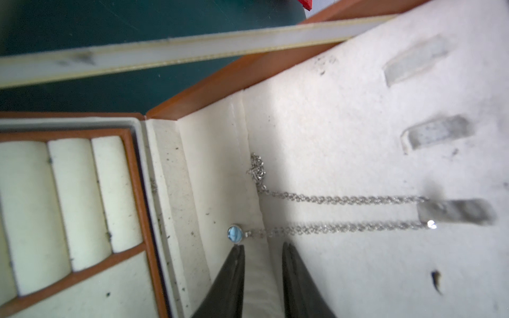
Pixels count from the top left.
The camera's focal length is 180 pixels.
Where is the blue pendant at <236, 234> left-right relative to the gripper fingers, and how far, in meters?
left 0.014m

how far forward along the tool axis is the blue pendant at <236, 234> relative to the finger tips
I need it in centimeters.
0.6cm

